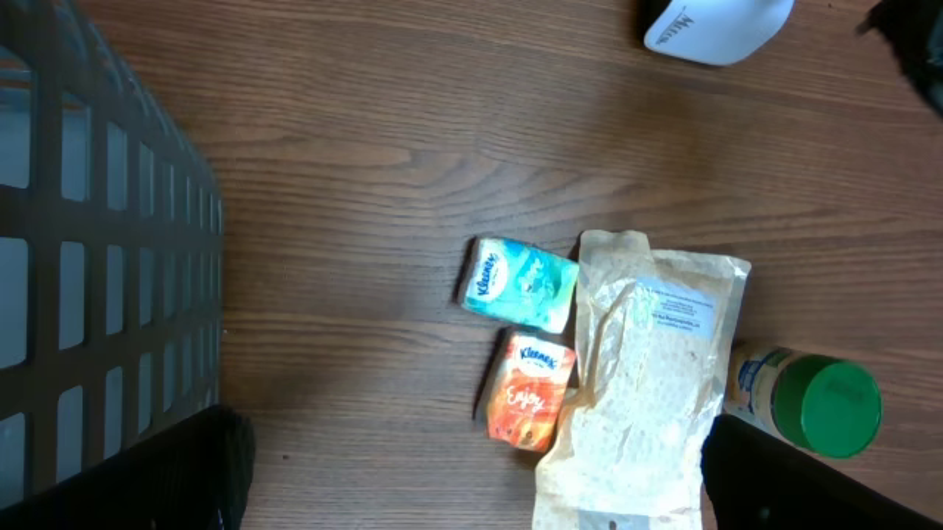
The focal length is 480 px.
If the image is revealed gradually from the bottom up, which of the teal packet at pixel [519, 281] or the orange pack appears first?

The orange pack.

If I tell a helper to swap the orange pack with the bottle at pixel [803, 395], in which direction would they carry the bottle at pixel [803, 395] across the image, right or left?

Left.

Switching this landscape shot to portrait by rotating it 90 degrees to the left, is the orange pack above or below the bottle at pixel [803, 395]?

Below.

